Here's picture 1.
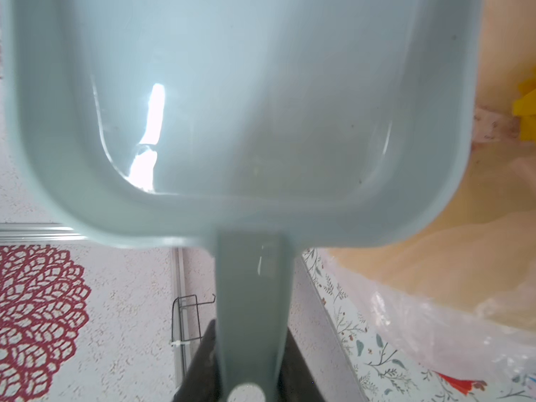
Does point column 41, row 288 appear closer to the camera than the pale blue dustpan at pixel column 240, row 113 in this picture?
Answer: No
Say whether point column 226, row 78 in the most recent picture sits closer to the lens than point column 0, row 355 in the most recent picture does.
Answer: Yes
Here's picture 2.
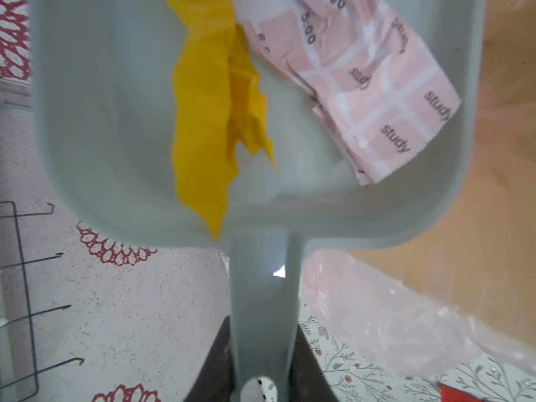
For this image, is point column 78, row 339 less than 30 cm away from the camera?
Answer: No
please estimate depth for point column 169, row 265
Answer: 51.3 cm
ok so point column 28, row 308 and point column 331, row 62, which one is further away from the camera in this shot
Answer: Point column 28, row 308
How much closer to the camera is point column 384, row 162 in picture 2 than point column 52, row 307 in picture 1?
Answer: 38.4 cm
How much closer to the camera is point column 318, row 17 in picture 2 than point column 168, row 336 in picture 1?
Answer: 43.8 cm
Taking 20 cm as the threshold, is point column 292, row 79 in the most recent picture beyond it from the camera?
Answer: No
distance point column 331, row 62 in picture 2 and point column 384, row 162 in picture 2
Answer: 3.8 cm
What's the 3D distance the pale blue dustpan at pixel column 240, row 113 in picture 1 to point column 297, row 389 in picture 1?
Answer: 7.8 cm
